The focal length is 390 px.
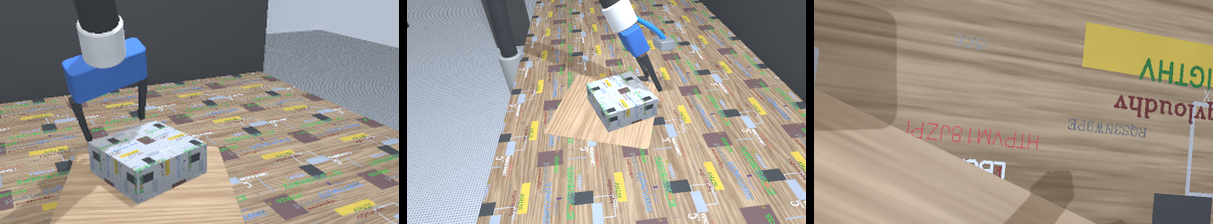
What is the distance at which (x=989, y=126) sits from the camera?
15.2 centimetres

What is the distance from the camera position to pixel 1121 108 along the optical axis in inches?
6.66

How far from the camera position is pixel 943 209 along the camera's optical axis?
0.15m

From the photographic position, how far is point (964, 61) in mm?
150

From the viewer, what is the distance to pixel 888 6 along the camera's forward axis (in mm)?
142

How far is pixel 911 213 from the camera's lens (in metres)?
0.14

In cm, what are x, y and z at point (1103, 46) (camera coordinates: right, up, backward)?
(3.8, 2.8, -16.7)

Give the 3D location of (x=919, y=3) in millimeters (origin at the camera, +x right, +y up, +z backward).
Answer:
(-36, 41, -145)

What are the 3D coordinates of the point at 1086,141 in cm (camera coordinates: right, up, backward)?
(3.1, -1.2, -16.4)

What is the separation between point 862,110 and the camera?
13.8cm

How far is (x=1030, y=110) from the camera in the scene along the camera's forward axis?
0.516ft

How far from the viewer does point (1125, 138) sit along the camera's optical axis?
0.17 meters

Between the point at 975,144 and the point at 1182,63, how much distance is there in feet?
0.33
